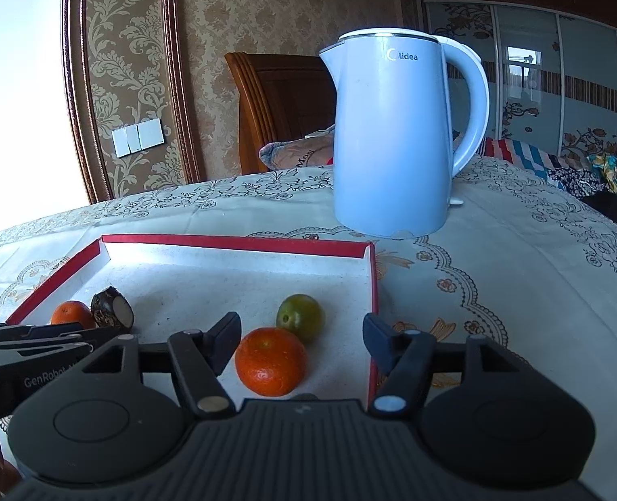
Determine whether the point at (341, 24) is positioned farther from the camera than the point at (452, 18). (Y/N) N
Determine whether the point at (69, 314) is positioned farther from the camera than the point at (253, 107). (Y/N) N
Determine whether the point at (183, 348) is positioned farther from the camera than the point at (304, 154). (Y/N) N
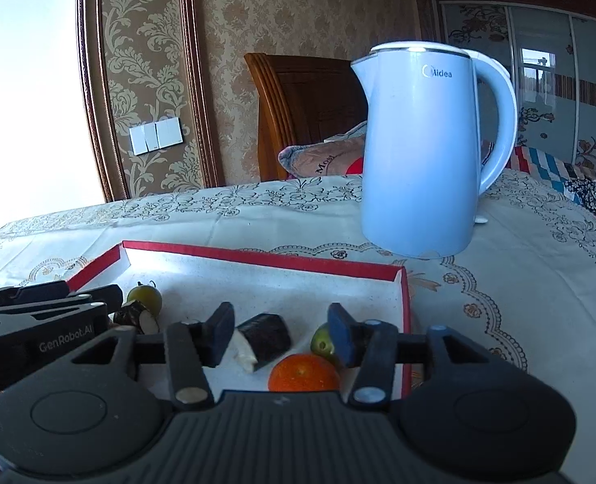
Determine whether the point at (463, 80) is positioned farther from the camera than the point at (59, 152). (Y/N) N
Determine whether the point at (433, 296) is positioned farther from the camera than the point at (203, 102). (Y/N) N
Determine whether the point at (503, 57) is positioned farther from the camera than the point at (354, 40). (Y/N) Y
